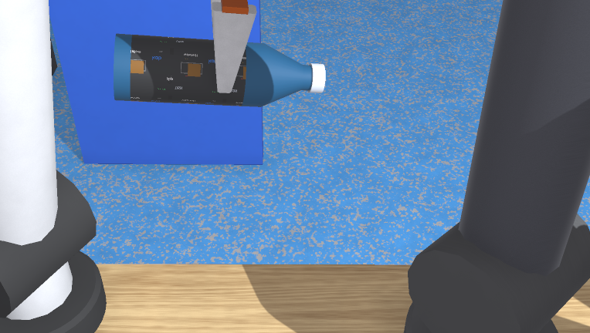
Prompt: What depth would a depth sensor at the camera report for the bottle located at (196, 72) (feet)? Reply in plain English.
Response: The bottle located at (196, 72) is at a depth of 2 ft.

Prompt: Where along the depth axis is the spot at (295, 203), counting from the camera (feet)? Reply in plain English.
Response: The spot at (295, 203) is at a depth of 6 ft.

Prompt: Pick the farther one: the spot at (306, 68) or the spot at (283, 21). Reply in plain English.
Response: For the spot at (306, 68) versus the spot at (283, 21), the deeper object is the spot at (283, 21).

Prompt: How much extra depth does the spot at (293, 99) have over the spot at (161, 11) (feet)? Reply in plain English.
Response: The distance from the camera to the spot at (293, 99) exceeds that to the spot at (161, 11) by 2 ft.

